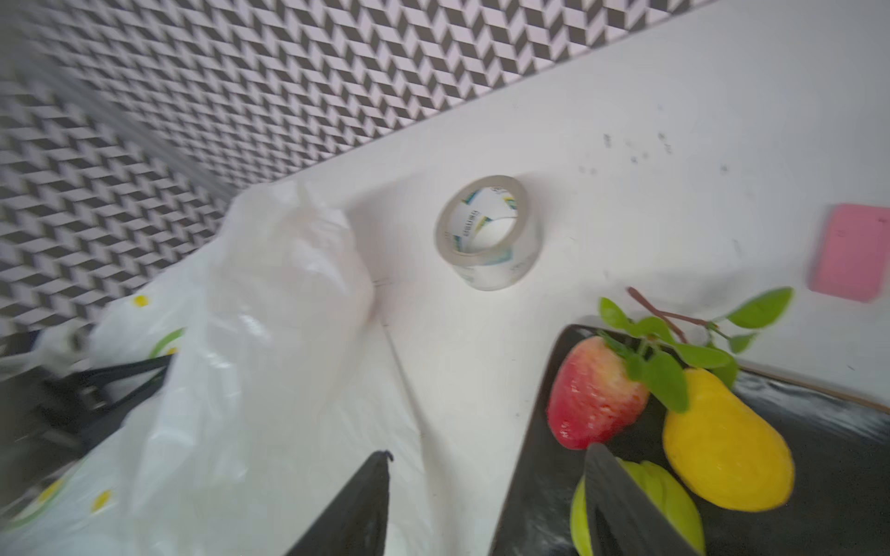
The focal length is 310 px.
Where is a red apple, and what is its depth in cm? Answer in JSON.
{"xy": [598, 400], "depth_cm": 18.7}
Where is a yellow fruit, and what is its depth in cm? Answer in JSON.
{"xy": [727, 452], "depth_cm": 15.2}
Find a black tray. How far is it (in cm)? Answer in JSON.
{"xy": [804, 418], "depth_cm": 18.1}
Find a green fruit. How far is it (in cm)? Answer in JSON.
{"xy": [656, 481], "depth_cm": 15.5}
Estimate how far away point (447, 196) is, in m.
0.397
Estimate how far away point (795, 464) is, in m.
0.175
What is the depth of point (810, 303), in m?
0.208
